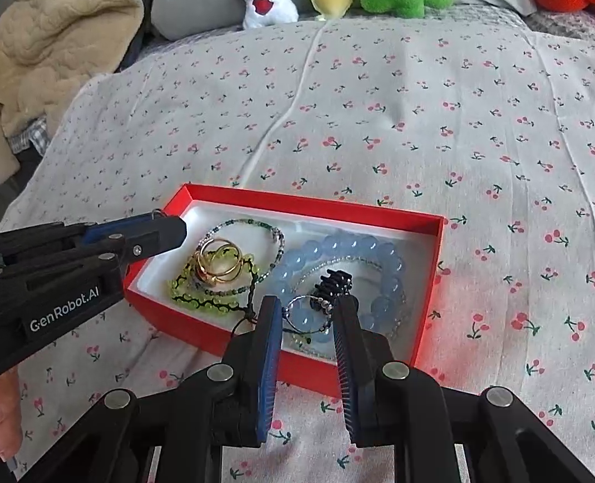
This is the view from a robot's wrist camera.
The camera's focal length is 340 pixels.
the depth at the point at column 406, row 3? 46.6 centimetres.
Range to the beige blanket seen at column 64, row 28? 68.2 centimetres.
Need the closer of the point at column 215, row 398 and the point at column 93, row 100 to the camera. The point at column 215, row 398.
The point at column 457, row 345 further away than the point at column 578, row 171? Answer yes or no. No.
Where along the depth axis is the point at column 564, row 181, counting from the camera? 21.6 centimetres.
What's the camera's distance to the point at column 417, row 355? 12.5 centimetres.
how far is the beige blanket seen at column 64, row 28 from the point at column 578, row 171 in real life 118.9 centimetres.
